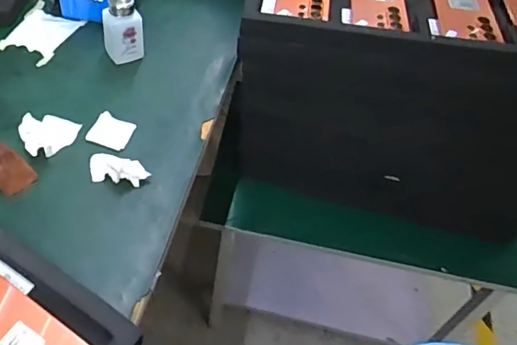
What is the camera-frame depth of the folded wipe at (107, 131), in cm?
67.0
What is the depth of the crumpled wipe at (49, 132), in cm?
65.8
